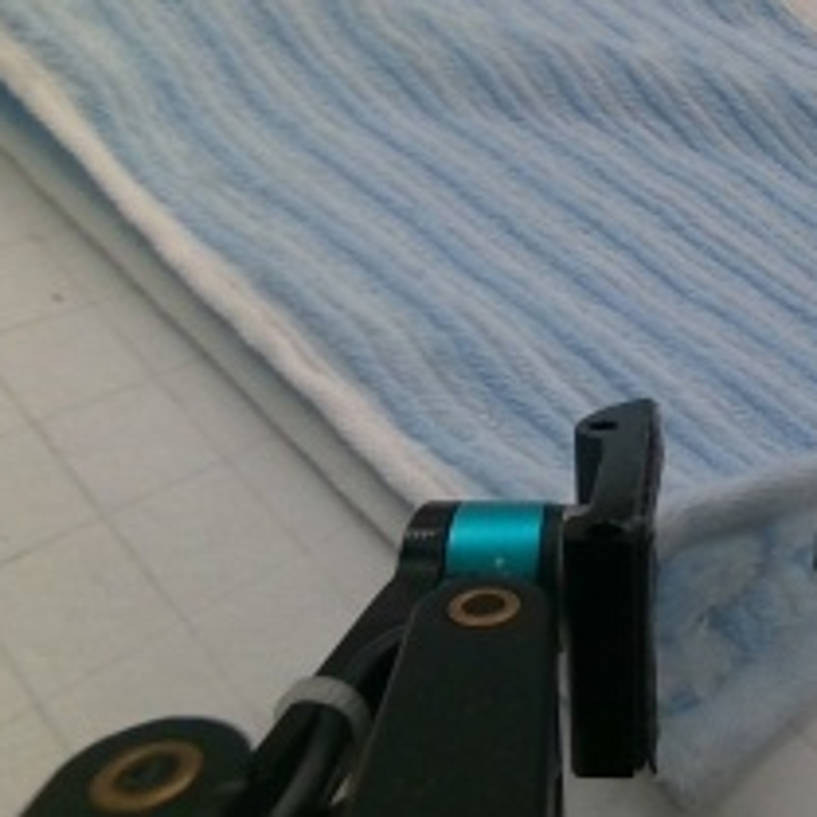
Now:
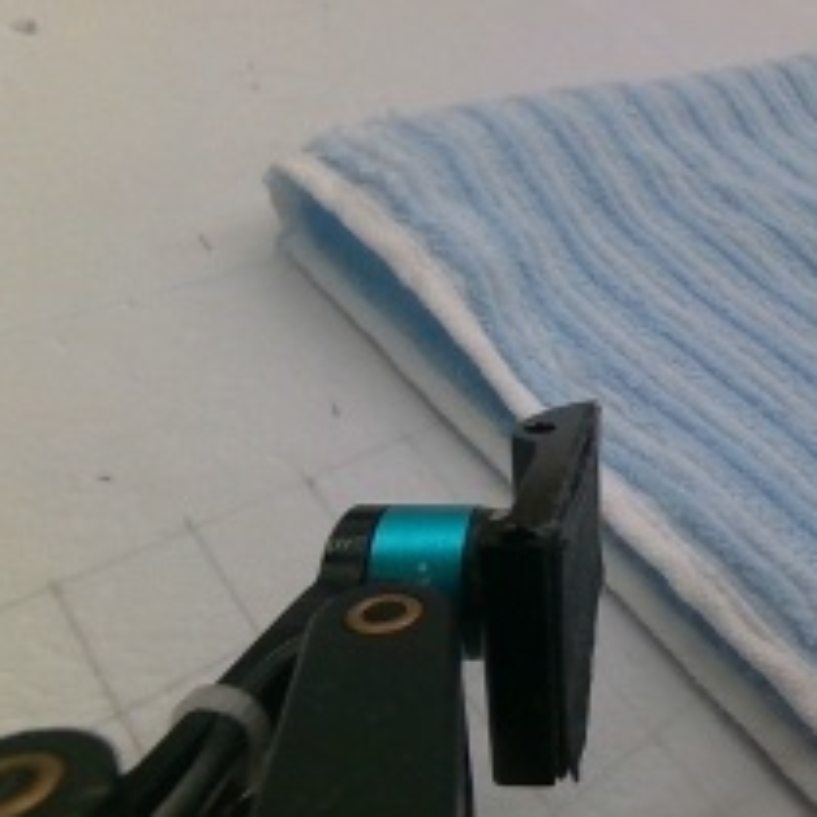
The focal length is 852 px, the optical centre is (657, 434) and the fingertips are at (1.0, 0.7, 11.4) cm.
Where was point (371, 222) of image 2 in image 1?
out of view
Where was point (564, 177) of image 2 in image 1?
[233, 10]
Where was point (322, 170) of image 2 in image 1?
out of view
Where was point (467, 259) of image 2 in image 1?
[84, 71]
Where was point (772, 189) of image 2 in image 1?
[479, 16]
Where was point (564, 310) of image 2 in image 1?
[210, 127]
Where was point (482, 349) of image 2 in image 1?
[96, 154]
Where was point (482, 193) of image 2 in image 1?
[125, 17]
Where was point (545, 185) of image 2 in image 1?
[208, 16]
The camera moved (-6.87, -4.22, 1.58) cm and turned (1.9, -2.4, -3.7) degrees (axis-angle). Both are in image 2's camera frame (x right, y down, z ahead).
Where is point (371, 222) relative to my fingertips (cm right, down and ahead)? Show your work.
Same point in image 1: out of view, so can't triangulate
Estimated depth: about 17.8 cm
Right of the camera = (x - centre x) * depth / focal length = (371 - 657) * 17.8 / 852 = -6.0 cm
Down from the camera = (y - centre y) * depth / focal length = (222 - 434) * 17.8 / 852 = -4.4 cm
From the fingertips = (right, down, depth) - fingertips = (-6.0, -4.4, 17.8) - (1.0, 0.7, 11.4) = (-7.0, -5.1, 6.4) cm
Between the fingers? no
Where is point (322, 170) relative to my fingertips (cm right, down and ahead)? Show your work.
Same point in image 1: out of view, so can't triangulate
Estimated depth: about 18.3 cm
Right of the camera = (x - centre x) * depth / focal length = (322 - 657) * 18.3 / 852 = -7.2 cm
Down from the camera = (y - centre y) * depth / focal length = (170 - 434) * 18.3 / 852 = -5.7 cm
From the fingertips = (right, down, depth) - fingertips = (-7.2, -5.7, 18.3) - (1.0, 0.7, 11.4) = (-8.2, -6.4, 6.9) cm
Between the fingers? no
